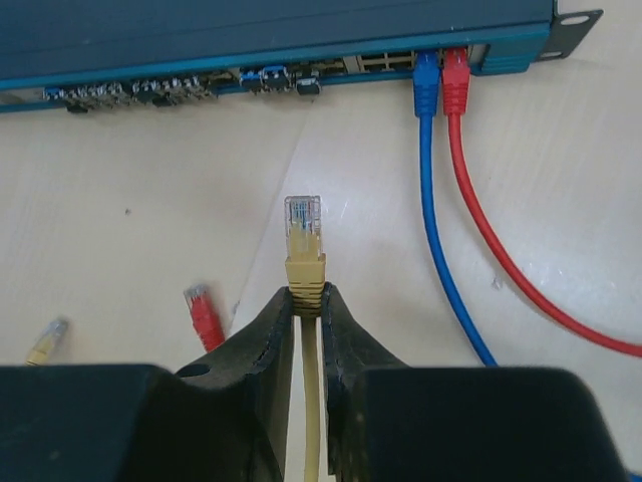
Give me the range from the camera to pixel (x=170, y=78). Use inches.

Approx. 9.1 inches

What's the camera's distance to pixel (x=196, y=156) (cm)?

Approx. 26.3 centimetres

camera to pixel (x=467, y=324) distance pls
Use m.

Approx. 0.211 metres

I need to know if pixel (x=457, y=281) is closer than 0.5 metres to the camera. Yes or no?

Yes

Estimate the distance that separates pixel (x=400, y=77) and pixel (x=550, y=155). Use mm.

Approx. 95 millimetres

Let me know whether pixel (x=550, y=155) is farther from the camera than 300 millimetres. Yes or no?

No

